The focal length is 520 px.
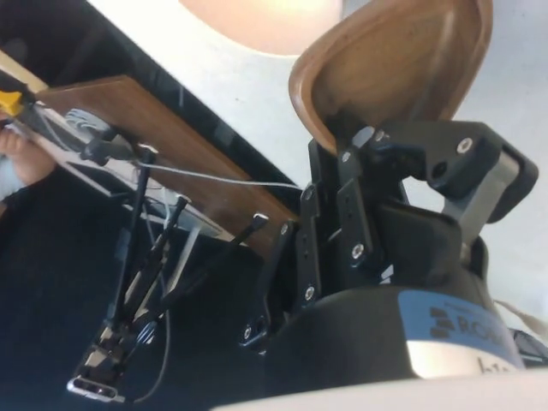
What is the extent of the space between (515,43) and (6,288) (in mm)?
2856

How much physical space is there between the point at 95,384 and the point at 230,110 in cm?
66.5

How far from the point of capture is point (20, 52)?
44.32 inches

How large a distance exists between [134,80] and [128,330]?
1.615ft

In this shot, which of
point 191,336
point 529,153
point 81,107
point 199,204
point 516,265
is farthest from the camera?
point 191,336

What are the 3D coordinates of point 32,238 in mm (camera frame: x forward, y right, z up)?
(2741, -1272, -125)

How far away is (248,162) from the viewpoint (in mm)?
832

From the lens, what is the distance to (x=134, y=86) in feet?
2.39

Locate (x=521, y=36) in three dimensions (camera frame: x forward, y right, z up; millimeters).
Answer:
(294, 137, 100)

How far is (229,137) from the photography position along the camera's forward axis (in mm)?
720

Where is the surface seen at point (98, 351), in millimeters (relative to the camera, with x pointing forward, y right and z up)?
(995, -337, -260)

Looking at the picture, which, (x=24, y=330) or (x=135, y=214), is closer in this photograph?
(x=135, y=214)

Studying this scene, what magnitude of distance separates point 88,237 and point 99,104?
182.4cm

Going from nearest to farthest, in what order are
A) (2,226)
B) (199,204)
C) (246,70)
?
(246,70) < (199,204) < (2,226)

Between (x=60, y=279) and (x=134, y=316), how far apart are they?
167.5 cm

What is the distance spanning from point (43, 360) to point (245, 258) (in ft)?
4.65

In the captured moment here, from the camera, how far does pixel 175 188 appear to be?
114.9cm

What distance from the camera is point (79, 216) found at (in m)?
2.63

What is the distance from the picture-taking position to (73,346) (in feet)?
7.54

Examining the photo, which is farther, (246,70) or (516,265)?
(516,265)

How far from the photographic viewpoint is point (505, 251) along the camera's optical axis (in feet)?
1.89

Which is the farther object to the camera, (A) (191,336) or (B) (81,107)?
(A) (191,336)

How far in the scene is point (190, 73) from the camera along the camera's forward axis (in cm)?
52.7
